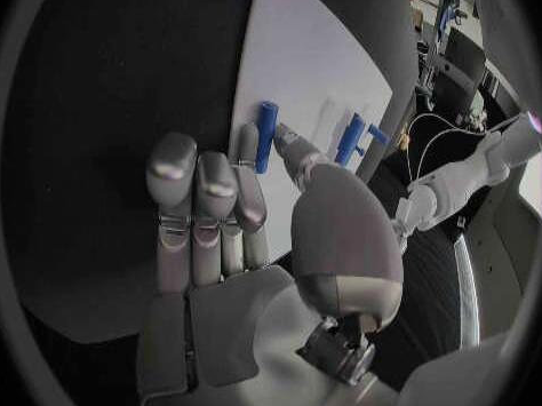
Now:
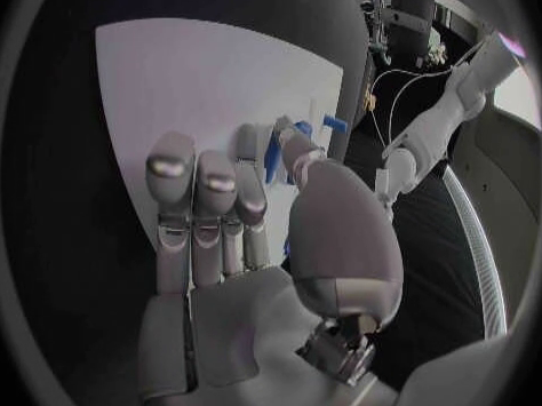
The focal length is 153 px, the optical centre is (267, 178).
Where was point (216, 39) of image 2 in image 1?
[326, 16]
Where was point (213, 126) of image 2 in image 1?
[306, 76]
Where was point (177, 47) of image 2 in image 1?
[304, 5]
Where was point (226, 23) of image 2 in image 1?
[333, 10]
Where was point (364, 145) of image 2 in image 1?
[388, 181]
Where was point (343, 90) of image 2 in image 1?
[388, 112]
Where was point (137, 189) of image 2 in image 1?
[242, 86]
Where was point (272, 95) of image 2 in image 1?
[344, 80]
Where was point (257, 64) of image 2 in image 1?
[342, 51]
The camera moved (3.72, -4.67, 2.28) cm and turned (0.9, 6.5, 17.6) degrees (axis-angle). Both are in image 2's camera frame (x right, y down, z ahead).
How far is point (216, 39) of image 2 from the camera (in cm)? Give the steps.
Match in image 1: (326, 16)
Lens distortion: too large to triangulate
Estimated depth ≈ 8.3 cm
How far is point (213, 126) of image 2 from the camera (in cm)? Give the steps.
Match in image 1: (306, 76)
Lens distortion: too large to triangulate
Estimated depth ≈ 10.6 cm
